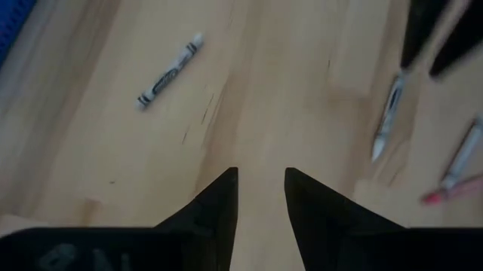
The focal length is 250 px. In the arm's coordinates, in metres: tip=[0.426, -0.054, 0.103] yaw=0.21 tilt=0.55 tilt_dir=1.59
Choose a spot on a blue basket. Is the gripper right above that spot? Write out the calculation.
Blue basket: pixel (19, 13)
Where the gripper would land: (241, 182)
Offset right in the image: about -0.182 m
Offset up in the image: about 0.132 m
Image right, in the arm's axes = (cos(yaw), sin(yaw)) = (cos(0.21), sin(0.21)) = (0.978, 0.208)
Image up, in the arm's axes = (-sin(yaw), cos(yaw)) = (-0.208, 0.978)
Move = offset right * image right + offset up * image up = -0.182 * (0.978, 0.208) + 0.132 * (-0.208, 0.978) = (-0.205, 0.091) m
Goal = tip + move = (0.426, -0.054) + (-0.205, 0.091) = (0.221, 0.037) m
Length of the move = sqrt((-0.205)^2 + 0.091^2) = 0.224 m
Lined up (within 0.02 m)? 0.224 >= 0.02, so no
